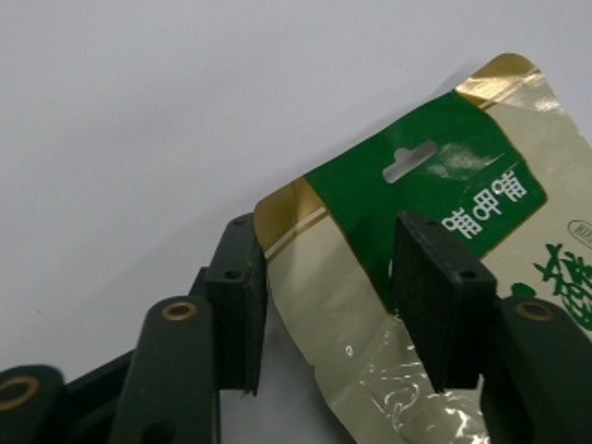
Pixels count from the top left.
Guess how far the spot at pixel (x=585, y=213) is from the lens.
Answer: It's 12.9 cm away.
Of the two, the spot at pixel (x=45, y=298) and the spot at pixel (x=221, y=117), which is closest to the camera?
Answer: Closer: the spot at pixel (x=45, y=298)
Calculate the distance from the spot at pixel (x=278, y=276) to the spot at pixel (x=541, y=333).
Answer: Around 5.5 cm.
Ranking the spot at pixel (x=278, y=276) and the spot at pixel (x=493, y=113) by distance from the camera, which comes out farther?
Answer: The farther one is the spot at pixel (x=493, y=113).
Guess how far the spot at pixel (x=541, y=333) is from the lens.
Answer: Somewhere near 6.2 cm.
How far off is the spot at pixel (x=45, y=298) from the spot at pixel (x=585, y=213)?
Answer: The distance is about 16.8 cm.
